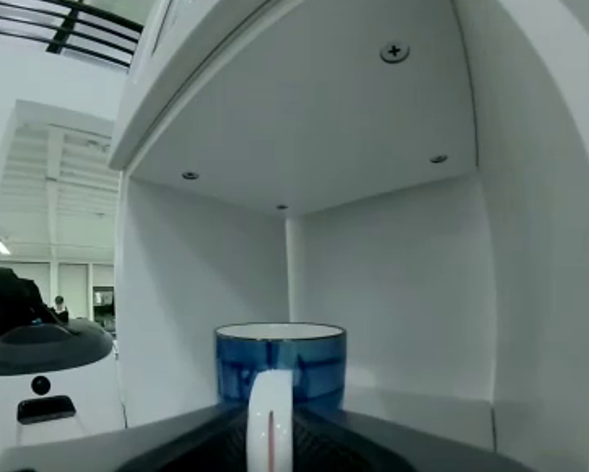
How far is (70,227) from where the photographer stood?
3.202m

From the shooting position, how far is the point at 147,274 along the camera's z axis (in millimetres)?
197

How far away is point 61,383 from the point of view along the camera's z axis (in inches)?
16.59

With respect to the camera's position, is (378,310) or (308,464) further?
(378,310)

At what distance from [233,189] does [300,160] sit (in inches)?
3.25

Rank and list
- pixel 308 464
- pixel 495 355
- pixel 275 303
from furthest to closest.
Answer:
pixel 275 303 > pixel 495 355 > pixel 308 464

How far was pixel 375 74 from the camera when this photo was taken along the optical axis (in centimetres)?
12.7

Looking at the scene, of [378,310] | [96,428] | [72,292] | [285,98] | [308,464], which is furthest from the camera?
[72,292]

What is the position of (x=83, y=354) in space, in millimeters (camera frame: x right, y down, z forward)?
(-616, 318, 514)

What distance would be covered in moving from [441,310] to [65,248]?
5.677 m

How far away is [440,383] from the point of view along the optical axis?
20.8 centimetres

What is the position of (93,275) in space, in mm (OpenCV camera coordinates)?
(-4466, 713, 4438)

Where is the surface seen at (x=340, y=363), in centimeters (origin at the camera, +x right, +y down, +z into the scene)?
(2.5, 6.4, 11.4)

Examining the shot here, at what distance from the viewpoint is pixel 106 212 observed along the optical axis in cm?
306.7

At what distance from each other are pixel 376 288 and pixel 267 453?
0.758 ft

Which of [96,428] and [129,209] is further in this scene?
[96,428]

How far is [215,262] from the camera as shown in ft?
0.848

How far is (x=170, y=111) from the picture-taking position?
15.3 cm

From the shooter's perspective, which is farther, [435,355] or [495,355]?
[435,355]

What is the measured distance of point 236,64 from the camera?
0.386 feet

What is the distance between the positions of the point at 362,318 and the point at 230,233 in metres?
0.187

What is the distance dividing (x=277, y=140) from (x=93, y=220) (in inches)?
169.65

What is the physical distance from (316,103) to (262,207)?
0.179 metres
